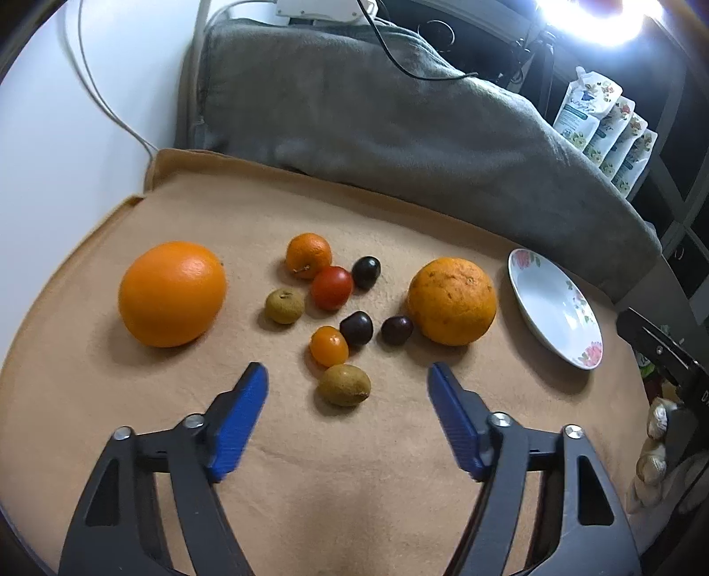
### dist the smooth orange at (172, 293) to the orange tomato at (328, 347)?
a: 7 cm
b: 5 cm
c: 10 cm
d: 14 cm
c

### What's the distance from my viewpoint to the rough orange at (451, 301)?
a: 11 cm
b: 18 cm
b

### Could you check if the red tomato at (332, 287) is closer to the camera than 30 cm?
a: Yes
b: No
a

